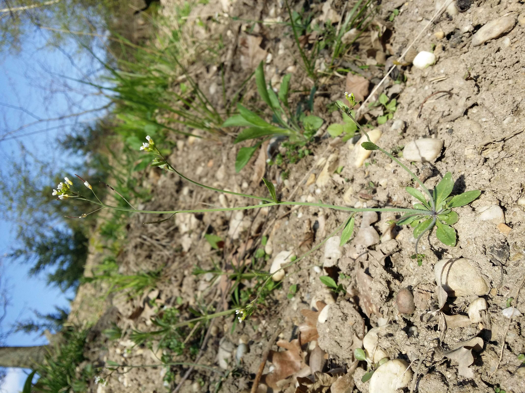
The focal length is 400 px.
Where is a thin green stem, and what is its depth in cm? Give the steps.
Position in the image: (397, 161)
Opposite edges: (347, 113), (435, 202)
Size in the image = √((435 − 347)² + (202 − 113)²) = 125 px
Actual size ≈ 5.8 cm
Depth = focal length × actual size ÷ size in the image = 400 × 5.8 ÷ 125 = 18.6 cm
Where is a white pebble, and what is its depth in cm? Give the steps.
Position in the image: (423, 150)
Opposite edges: (402, 153), (442, 146)
Size in the image = √((442 − 402)² + (153 − 146)²) = 41 px
Actual size ≈ 2.2 cm
Depth = focal length × actual size ÷ size in the image = 400 × 2.2 ÷ 41 = 21.5 cm
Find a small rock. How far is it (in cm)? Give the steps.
Position in the image: (460, 277)
Opposite edges: (434, 265), (489, 289)
Size in the image = √((489 − 434)² + (289 − 265)²) = 60 px
Actual size ≈ 2.7 cm
Depth = focal length × actual size ÷ size in the image = 400 × 2.7 ÷ 60 = 18.0 cm
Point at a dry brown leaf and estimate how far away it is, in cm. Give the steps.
Position in the image: (284, 363)
Opposite edges: (271, 387), (297, 339)
Size in the image = √((297 − 271)² + (387 − 339)²) = 55 px
Actual size ≈ 3.2 cm
Depth = focal length × actual size ÷ size in the image = 400 × 3.2 ÷ 55 = 23.3 cm
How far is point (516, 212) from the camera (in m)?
0.176
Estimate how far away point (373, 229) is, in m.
0.222
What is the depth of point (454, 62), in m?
0.227
